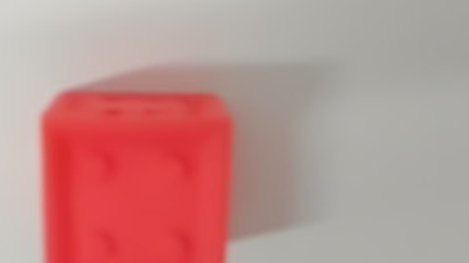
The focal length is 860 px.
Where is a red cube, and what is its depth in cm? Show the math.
Pixel: (136, 162)
Endpoints: (45, 192), (229, 194)
Size in the image = √((229 − 45)² + (194 − 192)²) = 184 px
Actual size ≈ 5.3 cm
Depth = focal length × actual size ÷ size in the image = 860 × 5.3 ÷ 184 = 24.8 cm
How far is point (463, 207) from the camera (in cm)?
29.9
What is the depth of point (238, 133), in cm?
29.2
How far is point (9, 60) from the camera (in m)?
0.286
